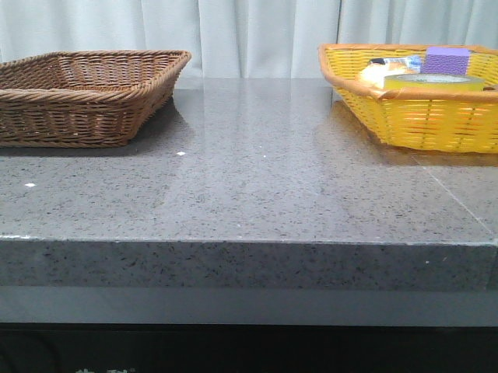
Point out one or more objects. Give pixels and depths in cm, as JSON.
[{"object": "yellow wicker basket", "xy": [457, 120], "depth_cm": 34.5}, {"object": "white curtain", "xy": [222, 39], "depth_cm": 79.9}, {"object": "brown wicker basket", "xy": [57, 99], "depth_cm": 35.1}, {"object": "white orange plush toy", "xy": [373, 74], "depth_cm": 58.2}, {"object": "purple sponge block", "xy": [435, 61], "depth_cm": 59.1}]
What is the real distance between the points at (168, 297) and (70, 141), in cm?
21.2
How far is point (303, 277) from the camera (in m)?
0.261
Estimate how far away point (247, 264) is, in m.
0.258
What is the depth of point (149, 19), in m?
0.790
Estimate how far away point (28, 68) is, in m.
0.569
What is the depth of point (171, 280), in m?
0.264
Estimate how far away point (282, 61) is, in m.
0.837
